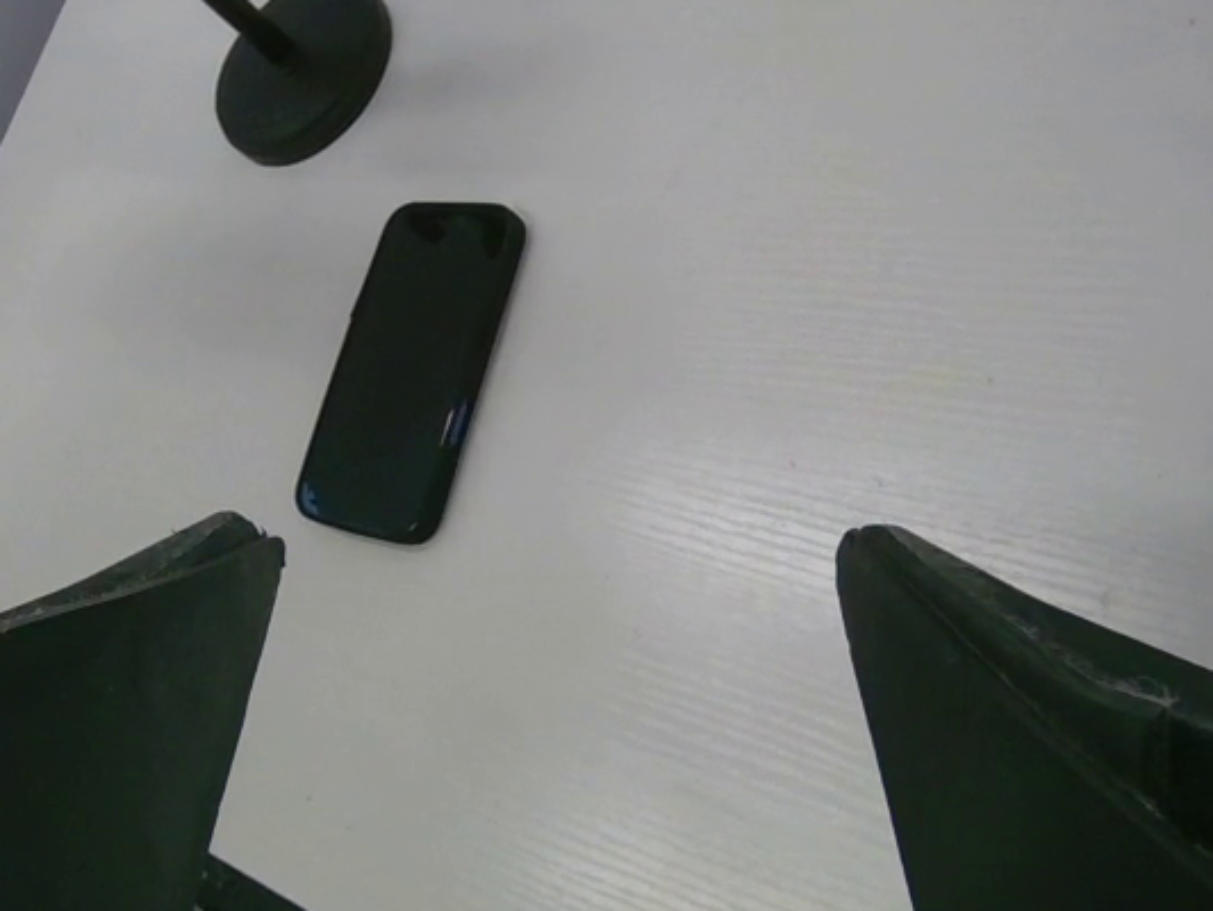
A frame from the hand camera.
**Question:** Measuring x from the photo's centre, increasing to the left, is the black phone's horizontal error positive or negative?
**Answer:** positive

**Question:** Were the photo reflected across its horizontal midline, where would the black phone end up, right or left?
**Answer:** left

